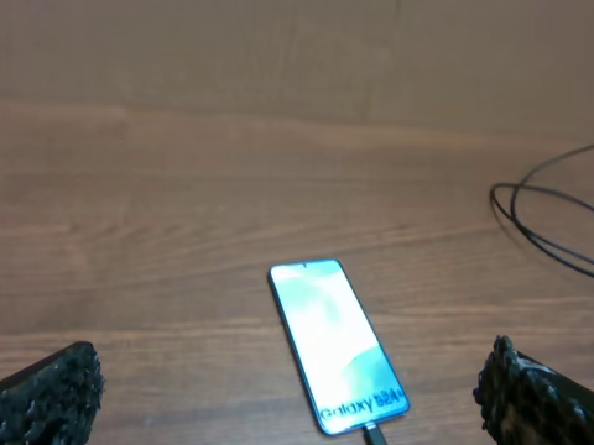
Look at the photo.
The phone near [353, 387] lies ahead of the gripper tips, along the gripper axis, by 153 millimetres.
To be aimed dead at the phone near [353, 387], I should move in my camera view down.
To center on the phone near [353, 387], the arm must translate right.
